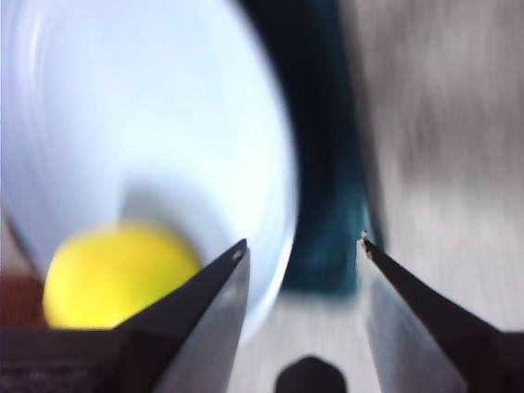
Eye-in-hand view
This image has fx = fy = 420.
(1) Do you see a plate anywhere? Return a boolean.
Solution: true
